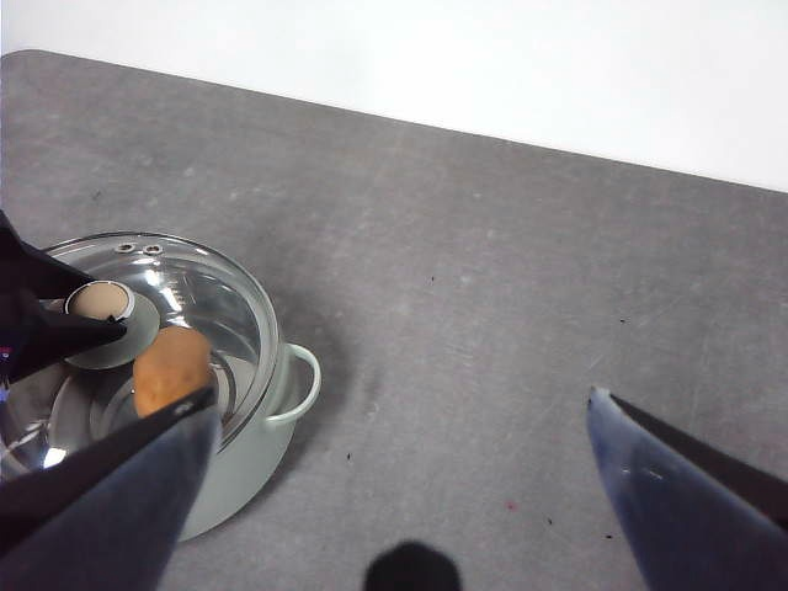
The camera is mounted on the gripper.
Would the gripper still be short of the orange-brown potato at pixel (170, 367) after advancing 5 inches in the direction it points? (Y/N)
Y.

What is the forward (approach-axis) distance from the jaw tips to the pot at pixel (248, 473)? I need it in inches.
10.0 inches.

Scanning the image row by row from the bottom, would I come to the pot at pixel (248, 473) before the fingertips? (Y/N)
Y.

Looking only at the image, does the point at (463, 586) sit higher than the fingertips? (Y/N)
N.

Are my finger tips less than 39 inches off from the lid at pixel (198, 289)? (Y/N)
Y.

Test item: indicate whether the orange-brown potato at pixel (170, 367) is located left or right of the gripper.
Left.

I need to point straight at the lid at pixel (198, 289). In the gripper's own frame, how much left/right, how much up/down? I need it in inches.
Left: 7.5 inches and down: 4.4 inches.

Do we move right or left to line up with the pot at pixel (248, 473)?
Left.

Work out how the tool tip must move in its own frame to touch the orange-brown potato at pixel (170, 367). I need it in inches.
Left: 7.6 inches, down: 6.0 inches and forward: 11.7 inches.

